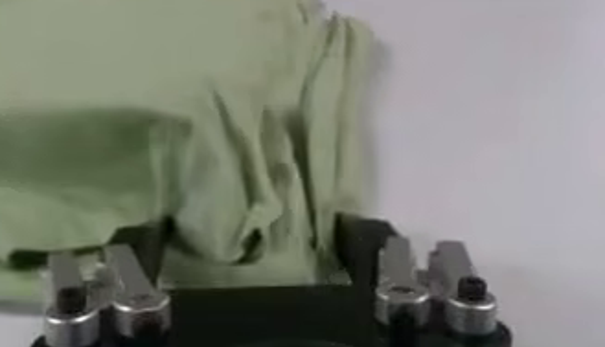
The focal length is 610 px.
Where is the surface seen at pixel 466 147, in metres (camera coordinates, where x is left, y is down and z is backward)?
(-0.077, -0.012, -0.291)

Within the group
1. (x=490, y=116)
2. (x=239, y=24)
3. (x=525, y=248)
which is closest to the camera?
(x=525, y=248)

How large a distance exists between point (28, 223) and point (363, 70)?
18.2cm

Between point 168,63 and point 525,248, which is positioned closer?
point 525,248

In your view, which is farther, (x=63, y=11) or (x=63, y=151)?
(x=63, y=11)

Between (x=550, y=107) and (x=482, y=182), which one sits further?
(x=550, y=107)

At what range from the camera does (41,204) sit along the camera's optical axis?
243 mm

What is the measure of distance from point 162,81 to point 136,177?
0.256 ft

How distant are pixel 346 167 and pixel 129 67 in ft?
0.466

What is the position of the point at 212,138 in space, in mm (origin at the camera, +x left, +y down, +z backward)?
(37, -14, -248)

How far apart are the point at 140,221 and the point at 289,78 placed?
0.120 metres

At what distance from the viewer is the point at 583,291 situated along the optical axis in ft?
0.735

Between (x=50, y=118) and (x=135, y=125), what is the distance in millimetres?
36

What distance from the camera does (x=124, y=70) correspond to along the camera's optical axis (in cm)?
32.4

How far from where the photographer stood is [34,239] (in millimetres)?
243

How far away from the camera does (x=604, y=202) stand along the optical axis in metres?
0.264

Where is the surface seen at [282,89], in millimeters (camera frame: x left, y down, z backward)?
(11, -44, -312)

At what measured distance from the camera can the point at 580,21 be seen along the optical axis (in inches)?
16.14

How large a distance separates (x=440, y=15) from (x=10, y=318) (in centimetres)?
32.2

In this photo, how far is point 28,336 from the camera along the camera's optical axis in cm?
19.6

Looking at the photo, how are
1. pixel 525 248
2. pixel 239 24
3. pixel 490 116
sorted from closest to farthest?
pixel 525 248, pixel 490 116, pixel 239 24

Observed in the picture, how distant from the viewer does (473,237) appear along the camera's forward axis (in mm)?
242

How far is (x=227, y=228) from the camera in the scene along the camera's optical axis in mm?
230
